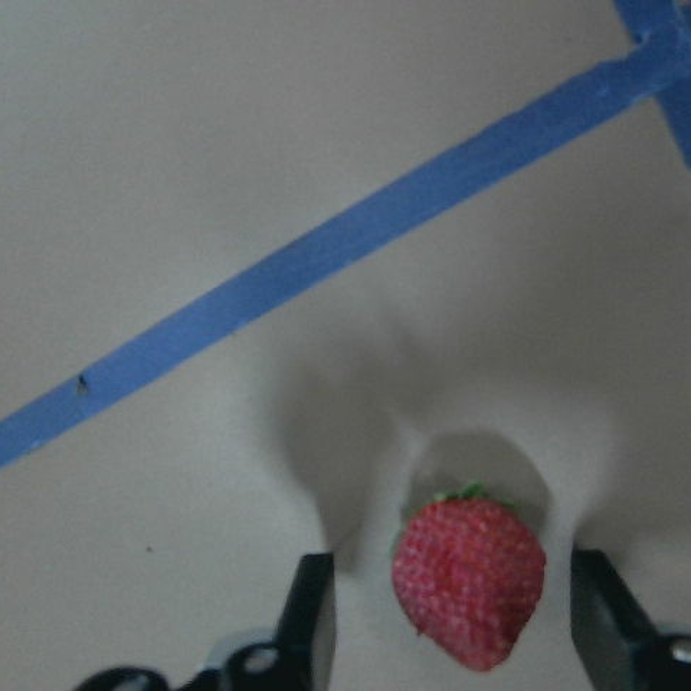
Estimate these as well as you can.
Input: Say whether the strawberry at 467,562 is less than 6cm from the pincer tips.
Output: Yes.
